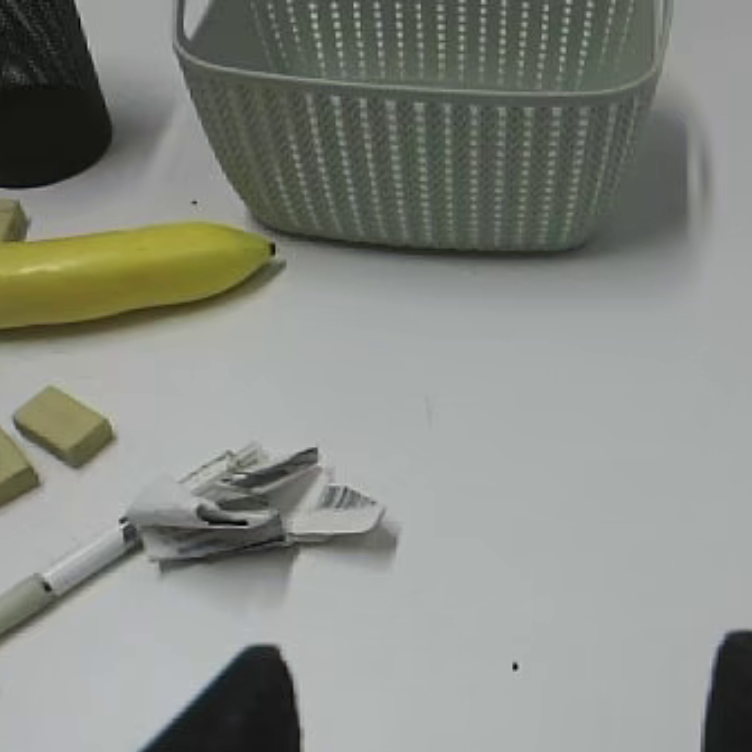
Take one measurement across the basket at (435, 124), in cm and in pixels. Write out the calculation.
True span ≈ 18.5 cm
Edges: (204, 125), (641, 125)
Span in the image = 641 − 204 = 437 px
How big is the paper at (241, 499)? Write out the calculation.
True span ≈ 7.7 cm
Edges: (126, 517), (336, 485)
Span in the image = √((336 − 126)² + (517 − 485)²) = 212 px
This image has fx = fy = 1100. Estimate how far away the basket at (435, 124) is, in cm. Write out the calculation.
Depth = focal length × true span ÷ span in the image = 1100 × 18.5 ÷ 437 = 46.6 cm
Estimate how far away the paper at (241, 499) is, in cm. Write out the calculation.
Depth = focal length × true span ÷ span in the image = 1100 × 7.7 ÷ 212 = 40.0 cm
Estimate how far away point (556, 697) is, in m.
0.372
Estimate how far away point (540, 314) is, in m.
0.490
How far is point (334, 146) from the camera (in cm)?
46.0
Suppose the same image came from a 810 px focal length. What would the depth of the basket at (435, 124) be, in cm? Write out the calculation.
Depth = focal length × true span ÷ span in the image = 810 × 18.5 ÷ 437 = 34.3 cm
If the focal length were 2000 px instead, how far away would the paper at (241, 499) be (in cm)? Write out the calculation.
Depth = focal length × true span ÷ span in the image = 2000 × 7.7 ÷ 212 = 72.6 cm
